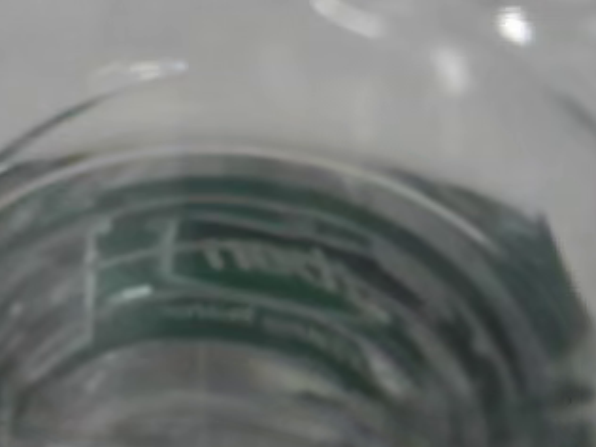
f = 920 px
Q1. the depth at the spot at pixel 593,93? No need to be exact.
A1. 349mm.

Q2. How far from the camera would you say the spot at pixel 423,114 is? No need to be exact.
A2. 323mm.

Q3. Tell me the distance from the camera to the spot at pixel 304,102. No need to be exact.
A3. 321mm.

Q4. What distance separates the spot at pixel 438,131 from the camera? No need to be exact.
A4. 316mm.

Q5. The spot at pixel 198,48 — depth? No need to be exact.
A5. 345mm.

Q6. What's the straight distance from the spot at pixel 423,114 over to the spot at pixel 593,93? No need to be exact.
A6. 69mm.

